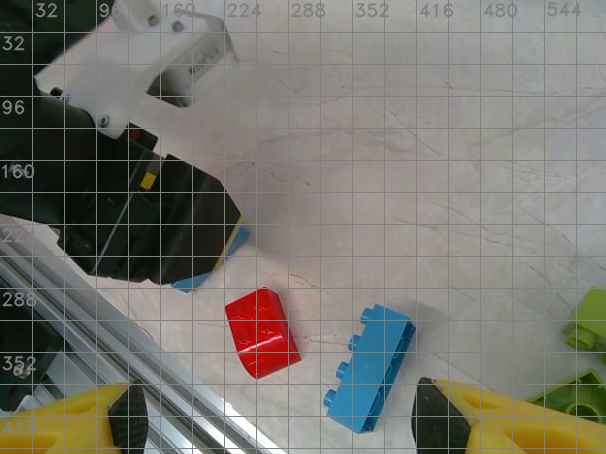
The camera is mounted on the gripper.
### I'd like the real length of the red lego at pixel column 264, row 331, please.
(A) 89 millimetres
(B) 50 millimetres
B

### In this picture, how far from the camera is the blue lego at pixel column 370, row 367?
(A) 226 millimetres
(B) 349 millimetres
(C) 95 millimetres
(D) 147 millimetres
A

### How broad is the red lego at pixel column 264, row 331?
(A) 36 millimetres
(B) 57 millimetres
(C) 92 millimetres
A

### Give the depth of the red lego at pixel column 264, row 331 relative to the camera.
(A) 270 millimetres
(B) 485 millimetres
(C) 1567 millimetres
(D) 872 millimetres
A

